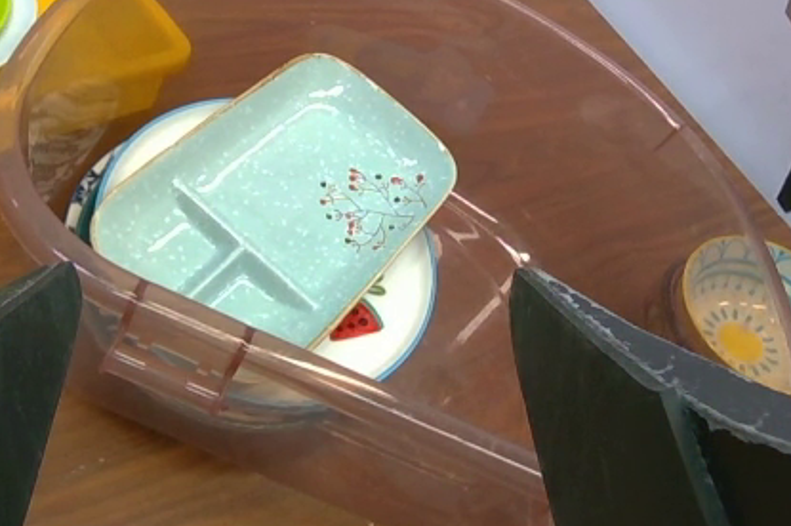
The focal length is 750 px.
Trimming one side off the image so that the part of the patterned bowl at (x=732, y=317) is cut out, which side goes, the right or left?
Right
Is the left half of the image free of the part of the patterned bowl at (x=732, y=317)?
Yes
